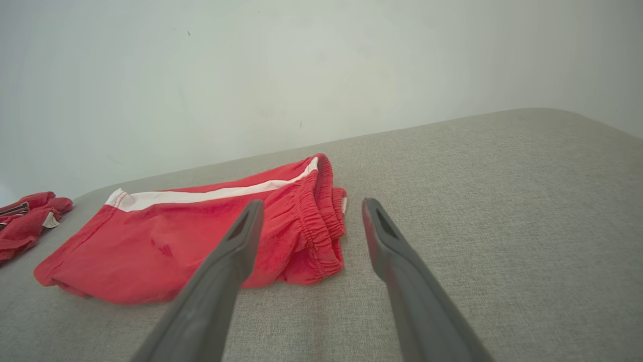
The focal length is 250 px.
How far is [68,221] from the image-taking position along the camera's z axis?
1.398 feet

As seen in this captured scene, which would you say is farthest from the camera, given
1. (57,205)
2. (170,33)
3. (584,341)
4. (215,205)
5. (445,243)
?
(170,33)

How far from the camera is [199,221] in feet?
0.909

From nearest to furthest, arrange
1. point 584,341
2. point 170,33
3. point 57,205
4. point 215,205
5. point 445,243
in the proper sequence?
point 584,341, point 445,243, point 215,205, point 57,205, point 170,33

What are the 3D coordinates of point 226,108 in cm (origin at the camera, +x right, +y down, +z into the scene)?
(-24.5, -23.1, 62.0)

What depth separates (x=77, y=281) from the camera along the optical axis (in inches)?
8.72

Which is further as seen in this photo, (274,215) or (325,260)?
(274,215)

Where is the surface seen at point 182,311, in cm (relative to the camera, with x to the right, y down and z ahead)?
(-3.5, 2.8, 6.1)

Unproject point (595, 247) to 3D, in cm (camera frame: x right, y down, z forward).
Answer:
(20.1, 3.4, 17.4)

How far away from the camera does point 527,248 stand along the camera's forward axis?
18.6 centimetres

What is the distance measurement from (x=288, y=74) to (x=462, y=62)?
14.91 inches

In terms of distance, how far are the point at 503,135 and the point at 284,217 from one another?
0.331 meters

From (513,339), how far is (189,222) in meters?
0.303

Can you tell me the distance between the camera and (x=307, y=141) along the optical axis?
64.6cm

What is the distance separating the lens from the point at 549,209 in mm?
211

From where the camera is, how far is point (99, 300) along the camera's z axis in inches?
9.42

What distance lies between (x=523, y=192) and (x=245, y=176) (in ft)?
1.162

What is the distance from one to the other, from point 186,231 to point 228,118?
17.82 inches

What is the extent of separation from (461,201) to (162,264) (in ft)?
0.960

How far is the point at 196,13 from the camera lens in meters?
0.515

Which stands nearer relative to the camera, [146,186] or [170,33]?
[146,186]

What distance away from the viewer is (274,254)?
0.178 m

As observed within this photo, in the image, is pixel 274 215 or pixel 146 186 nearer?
pixel 274 215
